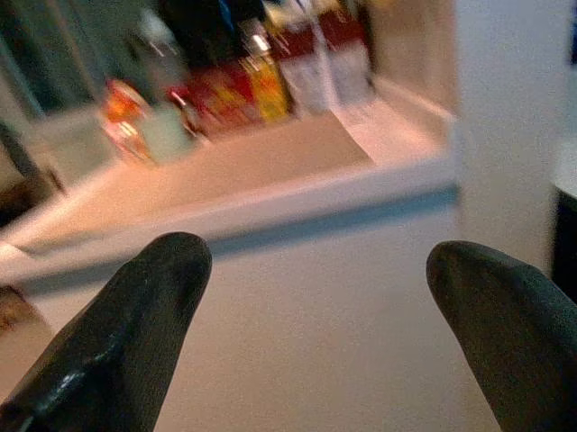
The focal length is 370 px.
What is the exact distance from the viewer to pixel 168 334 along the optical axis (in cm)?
7.6

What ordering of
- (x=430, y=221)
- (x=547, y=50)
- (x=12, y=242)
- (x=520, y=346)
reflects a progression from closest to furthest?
(x=520, y=346) → (x=547, y=50) → (x=430, y=221) → (x=12, y=242)

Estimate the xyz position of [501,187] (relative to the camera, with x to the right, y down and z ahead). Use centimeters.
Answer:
(20.6, -3.0, 35.8)

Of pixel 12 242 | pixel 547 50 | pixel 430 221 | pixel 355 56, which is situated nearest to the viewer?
pixel 547 50

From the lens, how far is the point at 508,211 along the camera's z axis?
37.0cm

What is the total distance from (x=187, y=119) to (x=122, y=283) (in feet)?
2.235

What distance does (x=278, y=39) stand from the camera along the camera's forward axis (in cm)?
63.3

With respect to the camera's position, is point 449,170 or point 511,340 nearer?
point 511,340

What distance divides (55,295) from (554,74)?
0.561 meters

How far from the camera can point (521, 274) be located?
0.237 feet

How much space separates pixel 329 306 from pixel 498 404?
36.6cm

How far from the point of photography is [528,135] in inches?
13.15

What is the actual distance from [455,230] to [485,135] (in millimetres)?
102

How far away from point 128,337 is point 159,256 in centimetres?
2.3

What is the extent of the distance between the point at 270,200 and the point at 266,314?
0.154 meters

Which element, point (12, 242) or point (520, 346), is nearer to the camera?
point (520, 346)

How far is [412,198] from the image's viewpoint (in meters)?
0.367

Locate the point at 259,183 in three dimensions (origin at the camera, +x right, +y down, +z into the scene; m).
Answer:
(-0.037, -0.039, 0.418)

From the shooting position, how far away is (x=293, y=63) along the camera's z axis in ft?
2.044

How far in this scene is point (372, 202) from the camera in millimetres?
363

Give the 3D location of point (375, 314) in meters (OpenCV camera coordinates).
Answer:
(0.100, 0.116, 0.440)

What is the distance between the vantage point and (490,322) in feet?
0.251

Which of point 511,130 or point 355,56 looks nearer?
point 511,130
